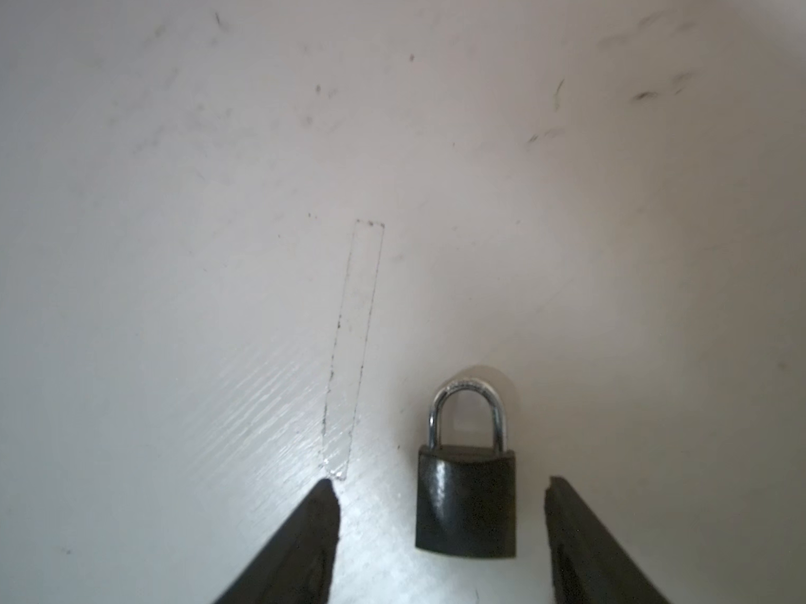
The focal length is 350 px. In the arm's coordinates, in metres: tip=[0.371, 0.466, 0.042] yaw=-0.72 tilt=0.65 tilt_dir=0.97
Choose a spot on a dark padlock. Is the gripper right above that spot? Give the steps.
Dark padlock: pixel (467, 475)
Where the gripper would land: (443, 479)
Gap right in the picture: about 0.006 m
Gap up in the picture: about 0.002 m
Picture right, in the arm's axes = (cos(yaw), sin(yaw)) = (cos(-0.72), sin(-0.72)) = (0.752, -0.659)
Picture up, in the arm's axes = (-sin(yaw), cos(yaw)) = (0.659, 0.752)
Move = gap right * picture right + gap up * picture up = 0.006 * (0.752, -0.659) + 0.002 * (0.659, 0.752) = (0.006, -0.002) m
Target = tip + move = (0.371, 0.466) + (0.006, -0.002) = (0.377, 0.464) m
Distance to move = sqrt(0.006^2 + (-0.002)^2) = 0.006 m
Lined up (within 0.02 m)? 0.006 < 0.02, so yes
